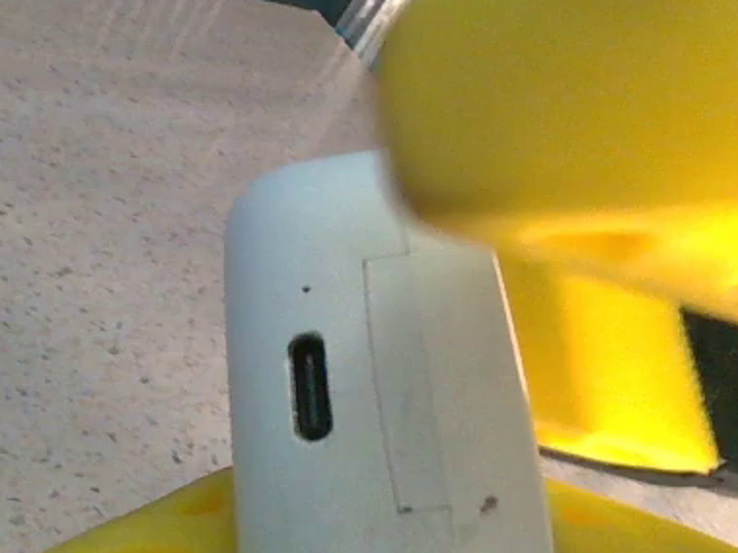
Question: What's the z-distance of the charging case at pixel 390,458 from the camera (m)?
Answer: Roughly 0.060 m from the viewpoint.

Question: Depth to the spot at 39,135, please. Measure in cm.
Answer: Approximately 37.9 cm.

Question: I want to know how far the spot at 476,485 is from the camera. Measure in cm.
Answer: That's 6.0 cm.

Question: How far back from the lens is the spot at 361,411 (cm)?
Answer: Its depth is about 6.1 cm.

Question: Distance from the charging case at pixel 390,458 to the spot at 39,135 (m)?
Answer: About 0.370 m apart.

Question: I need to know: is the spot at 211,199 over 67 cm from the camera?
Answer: no

